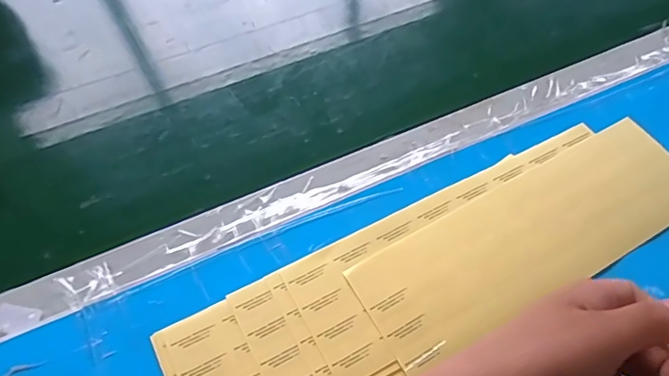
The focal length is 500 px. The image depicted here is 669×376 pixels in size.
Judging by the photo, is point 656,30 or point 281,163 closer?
point 281,163

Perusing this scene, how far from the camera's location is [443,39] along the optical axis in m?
0.508

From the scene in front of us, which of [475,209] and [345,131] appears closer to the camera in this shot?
[475,209]

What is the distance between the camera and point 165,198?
438mm

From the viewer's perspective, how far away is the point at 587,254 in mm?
373

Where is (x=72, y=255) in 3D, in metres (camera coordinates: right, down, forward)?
(-0.206, 0.055, 0.411)

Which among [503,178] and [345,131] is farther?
[345,131]

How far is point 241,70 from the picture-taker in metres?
0.507

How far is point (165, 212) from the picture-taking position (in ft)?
1.413

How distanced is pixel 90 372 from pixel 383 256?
0.706 ft

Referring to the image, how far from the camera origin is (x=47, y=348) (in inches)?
14.05

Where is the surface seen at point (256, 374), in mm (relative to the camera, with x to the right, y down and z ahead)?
(-52, 126, 335)

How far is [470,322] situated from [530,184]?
0.134m

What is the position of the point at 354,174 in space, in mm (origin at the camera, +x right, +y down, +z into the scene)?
(18, -11, 428)

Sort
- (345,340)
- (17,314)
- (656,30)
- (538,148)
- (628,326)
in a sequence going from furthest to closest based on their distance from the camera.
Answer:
(656,30), (538,148), (17,314), (345,340), (628,326)

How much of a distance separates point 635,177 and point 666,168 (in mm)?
30

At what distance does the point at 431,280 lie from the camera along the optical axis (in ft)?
1.182

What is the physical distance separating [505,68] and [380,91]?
0.135m

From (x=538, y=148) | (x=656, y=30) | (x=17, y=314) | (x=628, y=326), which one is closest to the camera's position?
(x=628, y=326)

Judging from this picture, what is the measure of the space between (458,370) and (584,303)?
6.9cm

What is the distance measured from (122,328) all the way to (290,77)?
27.4 cm

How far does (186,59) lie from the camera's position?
515 mm

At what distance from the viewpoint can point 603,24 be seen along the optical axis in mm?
540
